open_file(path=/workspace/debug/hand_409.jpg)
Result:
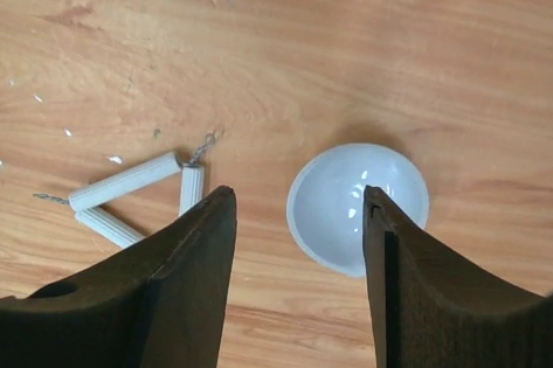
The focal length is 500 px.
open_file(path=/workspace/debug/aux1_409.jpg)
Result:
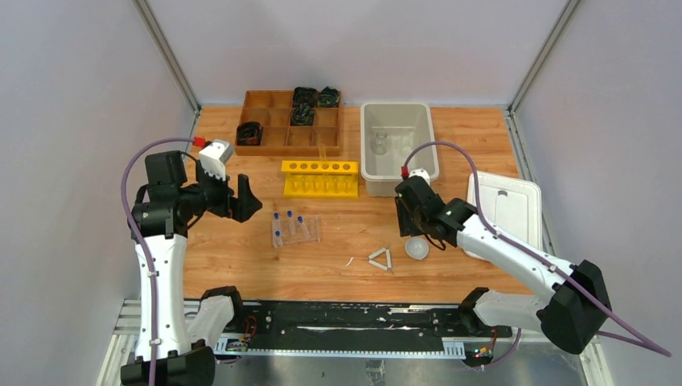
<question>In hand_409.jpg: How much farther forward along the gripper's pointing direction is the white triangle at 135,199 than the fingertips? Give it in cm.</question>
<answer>Projected onto the approach axis, the distance from the fingertips to the white triangle at 135,199 comes to 5.8 cm.</answer>
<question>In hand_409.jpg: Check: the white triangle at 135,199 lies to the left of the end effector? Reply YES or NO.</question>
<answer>YES</answer>
